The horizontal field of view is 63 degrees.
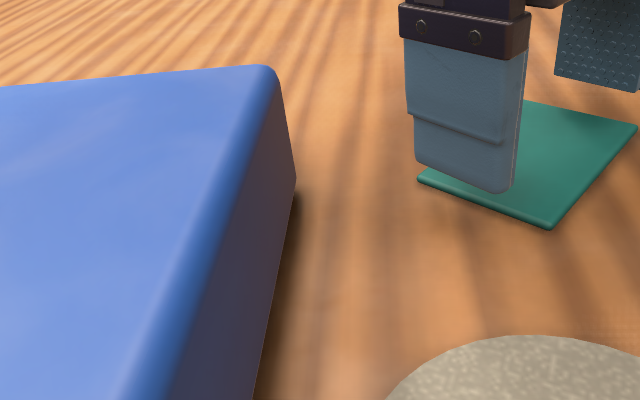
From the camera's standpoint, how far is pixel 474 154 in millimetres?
175

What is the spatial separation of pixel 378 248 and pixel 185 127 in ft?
0.27

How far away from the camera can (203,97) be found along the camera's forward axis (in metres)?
0.18

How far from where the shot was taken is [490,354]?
14.4cm

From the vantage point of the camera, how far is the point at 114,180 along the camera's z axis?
0.14 meters

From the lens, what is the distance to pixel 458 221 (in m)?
0.20

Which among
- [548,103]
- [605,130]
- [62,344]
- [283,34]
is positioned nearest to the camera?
[62,344]

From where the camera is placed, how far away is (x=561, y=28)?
0.24 m

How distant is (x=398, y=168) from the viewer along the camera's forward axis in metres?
0.24

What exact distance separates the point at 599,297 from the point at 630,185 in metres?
0.07

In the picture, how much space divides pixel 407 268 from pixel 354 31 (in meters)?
0.27

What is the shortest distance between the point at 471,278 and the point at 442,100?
0.200 feet

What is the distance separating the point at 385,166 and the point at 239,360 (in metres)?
0.13

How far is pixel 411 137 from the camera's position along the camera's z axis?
0.848 ft

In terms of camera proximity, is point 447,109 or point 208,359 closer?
point 208,359

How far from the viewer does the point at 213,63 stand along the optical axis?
0.38 meters

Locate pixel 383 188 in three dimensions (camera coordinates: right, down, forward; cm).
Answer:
(2.8, -0.5, 22.6)

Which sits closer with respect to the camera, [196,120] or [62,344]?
[62,344]

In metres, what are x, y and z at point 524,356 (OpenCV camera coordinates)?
(0.056, 0.043, 0.142)

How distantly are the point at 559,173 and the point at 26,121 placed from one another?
20.3 cm

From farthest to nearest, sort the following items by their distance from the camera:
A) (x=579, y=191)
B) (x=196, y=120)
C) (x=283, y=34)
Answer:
(x=283, y=34) → (x=579, y=191) → (x=196, y=120)

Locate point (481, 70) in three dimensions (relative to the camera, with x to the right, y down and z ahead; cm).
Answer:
(4.8, -3.9, 15.5)
